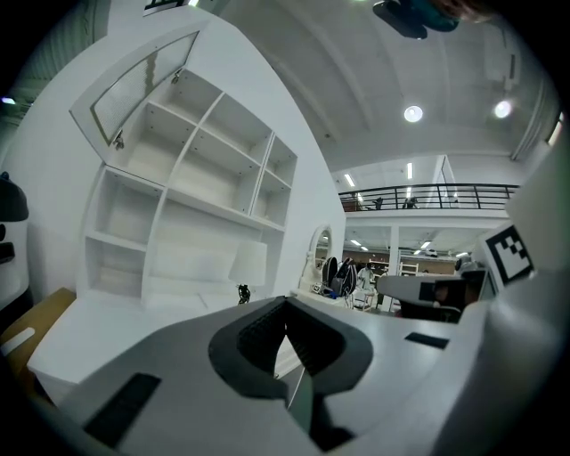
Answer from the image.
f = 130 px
- If I'm looking through this camera, how far away is the point at (x=347, y=291)?
Options: 130 centimeters | 69 centimeters
- 130 centimeters
- From this vantage point, how far off is the table lamp at (x=249, y=264)?
Options: 51 centimeters | 85 centimeters
- 51 centimeters
- 40 centimeters: is the point at (x=266, y=287) farther than that from the camera?
Options: Yes | No
- Yes
